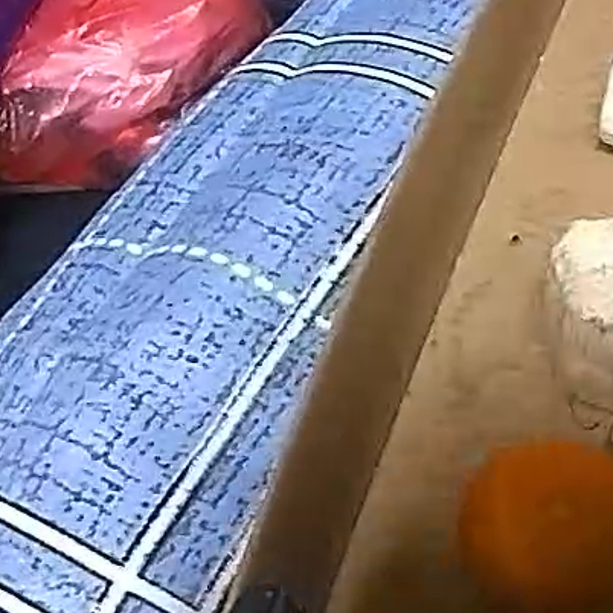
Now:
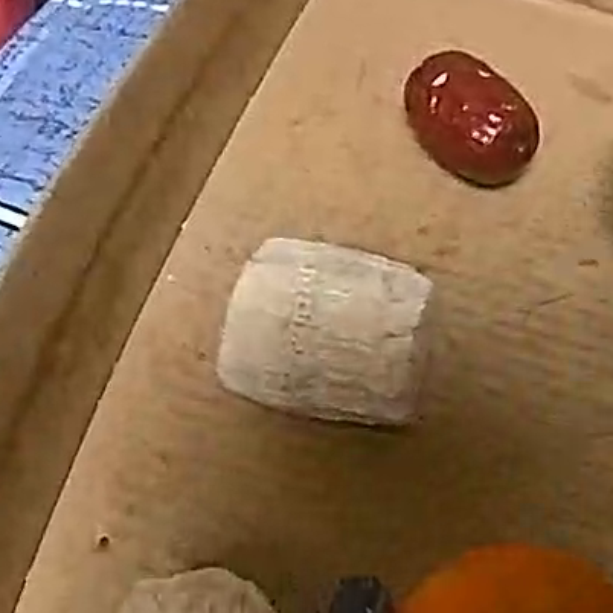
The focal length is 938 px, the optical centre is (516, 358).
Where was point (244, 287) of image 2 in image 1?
out of view
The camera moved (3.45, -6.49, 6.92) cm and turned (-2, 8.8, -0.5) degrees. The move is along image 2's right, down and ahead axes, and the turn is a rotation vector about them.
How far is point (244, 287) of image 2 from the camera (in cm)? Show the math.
In image 1: out of view, so can't triangulate
Depth ≈ 14.0 cm
